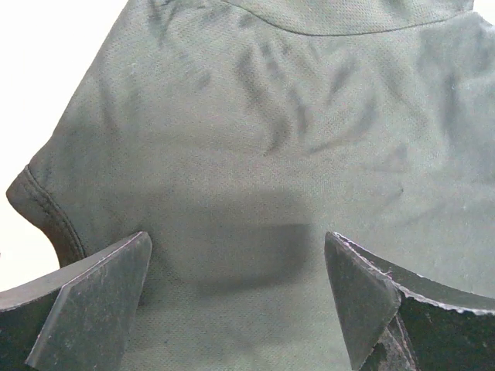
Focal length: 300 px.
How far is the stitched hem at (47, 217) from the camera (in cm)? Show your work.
Real size ~ 1.4 cm
Edges: (36, 226), (60, 208)
Size in the image = sqrt((60 - 36)**2 + (226 - 208)**2) = 30 px
Depth = focal length * real size / size in the image = 300 * 1.4 / 30 = 14.0 cm
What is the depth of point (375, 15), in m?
0.162
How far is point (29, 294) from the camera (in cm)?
7.5
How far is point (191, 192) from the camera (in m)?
0.154
